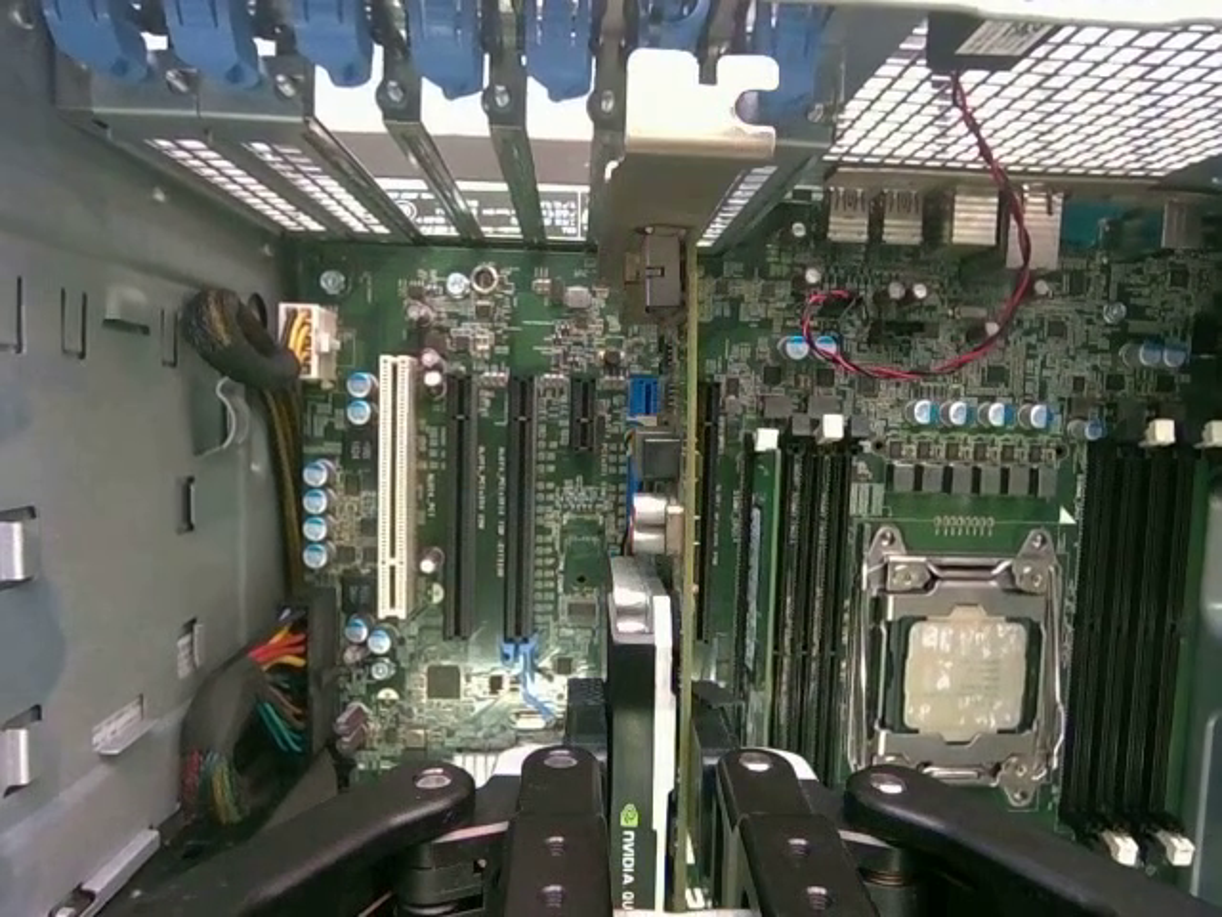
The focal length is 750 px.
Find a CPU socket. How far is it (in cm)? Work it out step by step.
Location: (957, 696)
Opposite edges: (858, 661), (1058, 669)
Size in the image = √((1058 − 858)² + (669 − 661)²) = 200 px
True size ≈ 7.4 cm
Distance = focal length × true size / size in the image = 750 × 7.4 / 200 = 27.8 cm
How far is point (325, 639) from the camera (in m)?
0.245
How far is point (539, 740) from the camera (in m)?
0.263
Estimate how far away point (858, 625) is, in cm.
26.4
